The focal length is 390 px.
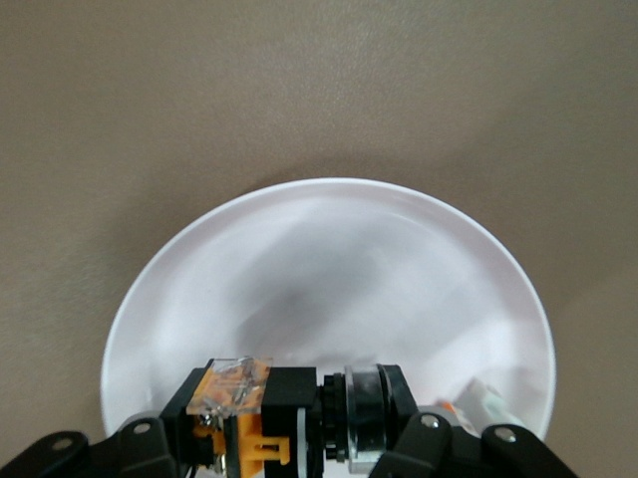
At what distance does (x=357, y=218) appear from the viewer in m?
0.155

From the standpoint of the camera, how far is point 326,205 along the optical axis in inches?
6.00

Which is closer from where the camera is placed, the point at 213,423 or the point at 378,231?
the point at 213,423

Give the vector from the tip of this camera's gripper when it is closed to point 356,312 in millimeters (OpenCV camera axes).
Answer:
(26, -29, 4)

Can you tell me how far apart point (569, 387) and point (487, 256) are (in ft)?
0.288

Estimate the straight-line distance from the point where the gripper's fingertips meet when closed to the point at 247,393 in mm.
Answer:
43

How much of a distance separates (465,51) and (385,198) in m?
0.066

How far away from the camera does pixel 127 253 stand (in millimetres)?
162

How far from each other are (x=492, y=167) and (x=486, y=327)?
0.070 metres

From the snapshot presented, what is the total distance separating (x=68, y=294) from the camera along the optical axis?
0.164 m

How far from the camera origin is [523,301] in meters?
0.163

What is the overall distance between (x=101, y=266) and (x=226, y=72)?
9.6 centimetres

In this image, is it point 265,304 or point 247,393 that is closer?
point 247,393

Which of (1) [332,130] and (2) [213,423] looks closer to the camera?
(2) [213,423]

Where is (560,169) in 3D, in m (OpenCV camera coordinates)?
(0.102, -0.030, 0.162)

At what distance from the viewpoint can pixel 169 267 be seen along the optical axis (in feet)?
0.501

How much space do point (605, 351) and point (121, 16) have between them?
254mm

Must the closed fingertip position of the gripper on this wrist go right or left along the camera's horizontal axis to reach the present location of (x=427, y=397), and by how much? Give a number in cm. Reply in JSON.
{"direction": "right", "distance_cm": 6.0}

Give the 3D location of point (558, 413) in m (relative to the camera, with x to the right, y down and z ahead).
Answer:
(0.118, 0.086, 0.189)

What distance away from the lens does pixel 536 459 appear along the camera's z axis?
3.64 inches

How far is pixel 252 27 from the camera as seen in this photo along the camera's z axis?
145 mm

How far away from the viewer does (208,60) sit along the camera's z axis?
14.7 cm

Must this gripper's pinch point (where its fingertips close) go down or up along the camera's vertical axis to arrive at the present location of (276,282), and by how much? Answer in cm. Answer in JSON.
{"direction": "up", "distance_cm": 4.2}

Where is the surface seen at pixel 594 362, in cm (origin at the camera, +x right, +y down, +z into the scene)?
(13.2, 5.9, 18.4)

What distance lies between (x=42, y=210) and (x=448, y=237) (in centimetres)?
16.6
